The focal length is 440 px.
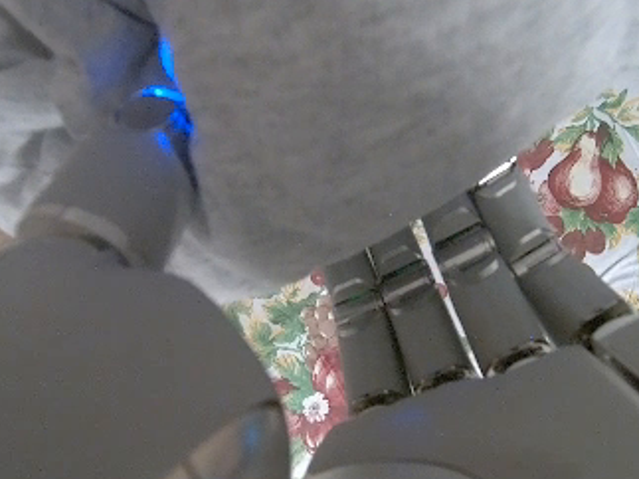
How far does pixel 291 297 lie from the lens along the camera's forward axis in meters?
0.490

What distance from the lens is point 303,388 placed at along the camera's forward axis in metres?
0.481

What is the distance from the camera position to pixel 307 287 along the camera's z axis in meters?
0.490

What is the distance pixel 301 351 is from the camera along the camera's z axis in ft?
1.585

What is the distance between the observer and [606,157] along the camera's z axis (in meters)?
0.446

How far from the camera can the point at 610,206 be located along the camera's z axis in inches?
17.31

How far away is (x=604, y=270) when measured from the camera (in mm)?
432
